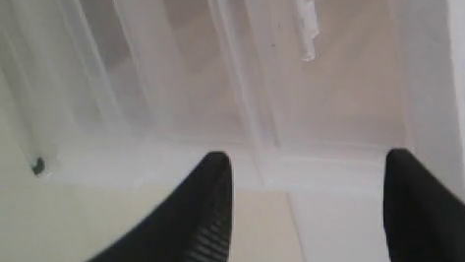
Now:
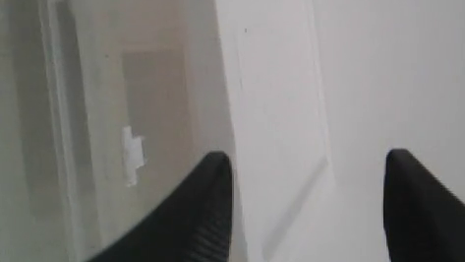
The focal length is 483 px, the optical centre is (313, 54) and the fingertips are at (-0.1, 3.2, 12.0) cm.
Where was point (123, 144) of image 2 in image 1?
[295, 10]
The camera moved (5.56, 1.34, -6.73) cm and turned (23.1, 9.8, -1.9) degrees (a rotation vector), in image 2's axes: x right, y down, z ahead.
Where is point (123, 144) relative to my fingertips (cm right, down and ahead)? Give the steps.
In image 1: (295, 10)
Lens distortion: small
With the camera's turn undone = (295, 10) rotated by (-23.1, -9.8, 1.9) degrees = (205, 210)
Disparity in x = 205 - 123 = 82 px
Pixels from centre = 205 - 313 = -108 px
Depth = (focal length · move right - pixels from centre · move ahead) / disparity = (483 · 5.56 - (-108) · (-6.73)) / 82 = (2685.48 - 726.84) / 82 = 1958.64 / 82 = 23.9 cm
Right of the camera = (x - centre x) · depth / focal length = (123 - 313) · 23.9 / 483 = -9.4 cm
Down from the camera = (y - centre y) · depth / focal length = (144 - 54) · 23.9 / 483 = 4.5 cm
Offset = (right, down, depth) - fingertips = (-9.4, 4.5, 23.9) - (-0.1, 3.2, 12.0) = (-9.3, 1.3, 11.9) cm
Would the fingertips close on that exact spot? no
